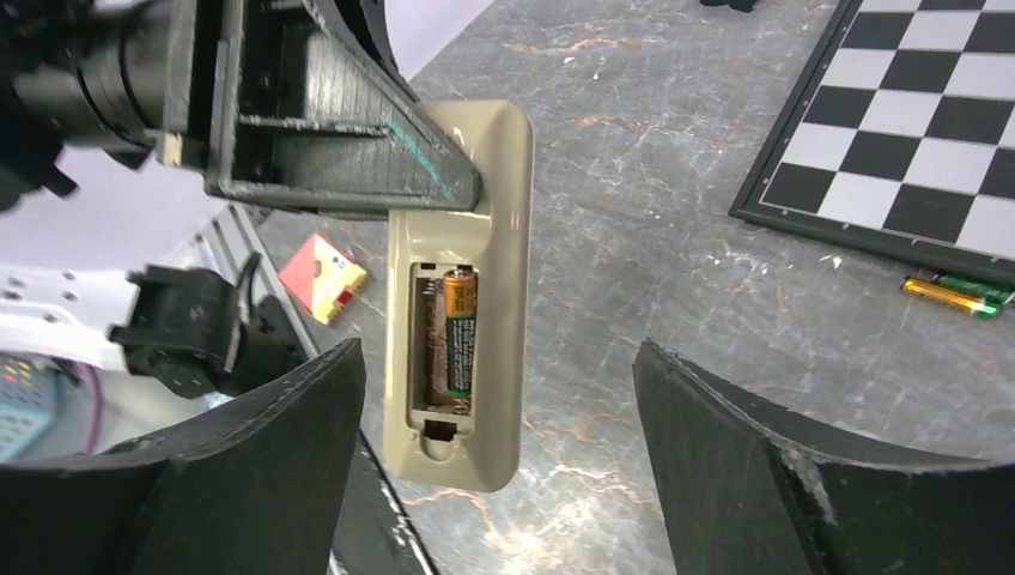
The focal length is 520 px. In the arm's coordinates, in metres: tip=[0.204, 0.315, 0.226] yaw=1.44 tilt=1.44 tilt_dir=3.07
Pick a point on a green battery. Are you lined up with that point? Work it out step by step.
Green battery: pixel (998, 294)
Spot straight below the gripper: (647, 481)
Offset right in the image ≈ 0.202 m
Offset up in the image ≈ 0.078 m
Image right, in the arm's axes = (cos(yaw), sin(yaw)) = (cos(1.44), sin(1.44)) = (0.130, 0.991)
Image up, in the arm's axes = (-sin(yaw), cos(yaw)) = (-0.991, 0.130)
Move = offset right × image right + offset up × image up = 0.202 × (0.130, 0.991) + 0.078 × (-0.991, 0.130) = (-0.051, 0.210) m
New position = tip + move = (0.204, 0.315) + (-0.051, 0.210) = (0.153, 0.525) m
Distance to move = √((-0.051)² + 0.210²) = 0.216 m
Lined up (within 0.02 m)? 0.216 ≥ 0.02, so no
